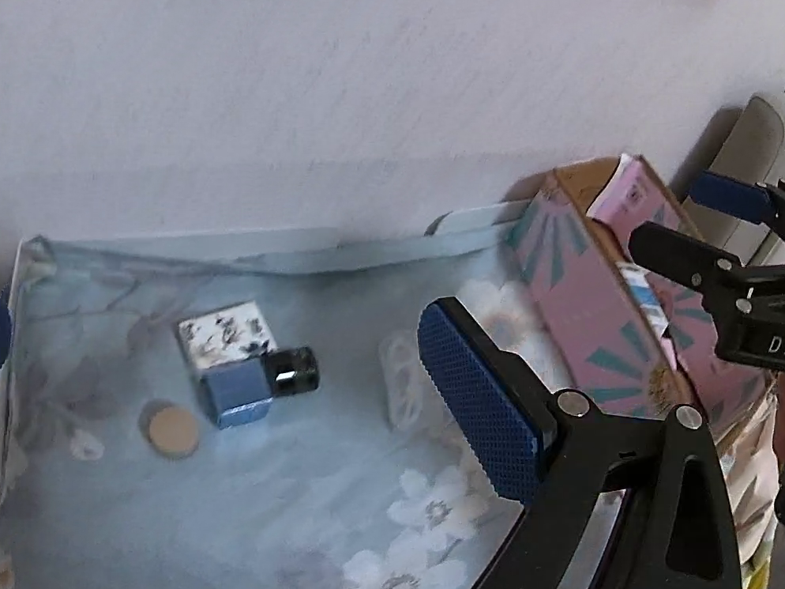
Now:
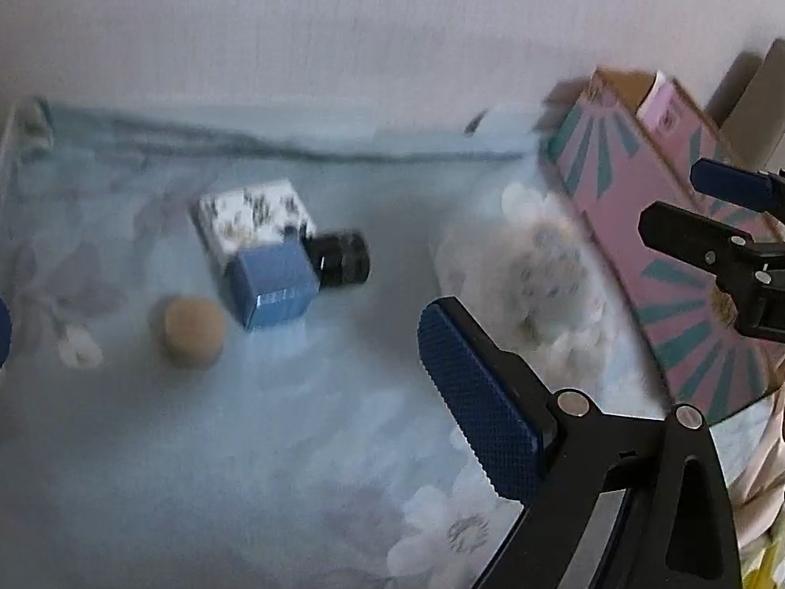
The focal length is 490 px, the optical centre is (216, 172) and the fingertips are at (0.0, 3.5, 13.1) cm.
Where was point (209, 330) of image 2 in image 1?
[187, 430]
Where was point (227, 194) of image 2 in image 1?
[202, 318]
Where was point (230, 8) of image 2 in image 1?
[198, 160]
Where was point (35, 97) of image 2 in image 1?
[38, 237]
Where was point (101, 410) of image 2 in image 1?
[103, 491]
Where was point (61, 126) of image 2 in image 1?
[61, 258]
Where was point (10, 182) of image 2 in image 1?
[22, 307]
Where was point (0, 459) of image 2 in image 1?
[26, 528]
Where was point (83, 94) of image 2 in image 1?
[77, 233]
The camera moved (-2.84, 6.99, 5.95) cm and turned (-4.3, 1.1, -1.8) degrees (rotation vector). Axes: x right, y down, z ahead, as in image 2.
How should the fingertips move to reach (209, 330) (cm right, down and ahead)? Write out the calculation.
In image 1: (187, 430)
Lens distortion: too large to triangulate
Depth by eye ≈ 24.7 cm
Right of the camera ≈ -0.3 cm
Down from the camera ≈ 8.3 cm
Offset = (right, down, depth) - fingertips = (-0.3, 8.3, 24.7) - (0.0, 3.5, 13.1) = (-0.3, 4.8, 11.6) cm
Would closing now pinch that exact spot? no
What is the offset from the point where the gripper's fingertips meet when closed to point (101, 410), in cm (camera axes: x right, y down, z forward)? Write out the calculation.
In image 1: (103, 491)
Lens distortion: too large to triangulate
Depth by eye ≈ 23.5 cm
Right of the camera ≈ -6.1 cm
Down from the camera ≈ 12.7 cm
Offset = (right, down, depth) - fingertips = (-6.1, 12.7, 23.5) - (0.0, 3.5, 13.1) = (-6.1, 9.2, 10.4) cm
Would closing now pinch that exact spot? no
